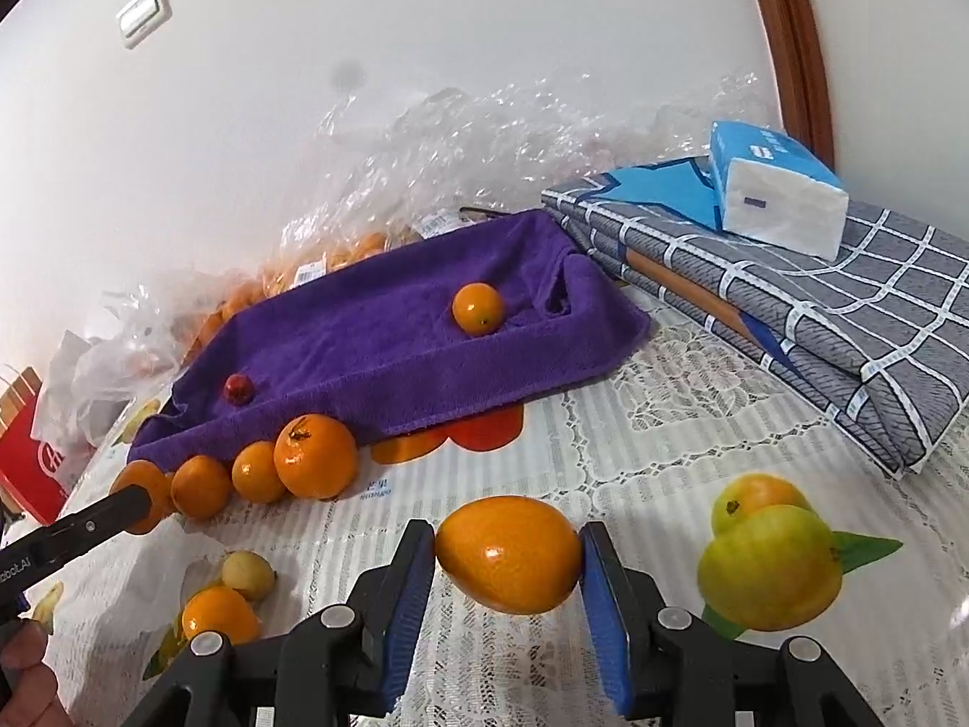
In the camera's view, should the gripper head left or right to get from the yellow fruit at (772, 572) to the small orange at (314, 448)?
left
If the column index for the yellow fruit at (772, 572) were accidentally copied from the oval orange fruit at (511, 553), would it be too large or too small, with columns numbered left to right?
too small
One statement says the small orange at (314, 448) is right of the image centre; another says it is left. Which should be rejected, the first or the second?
the first
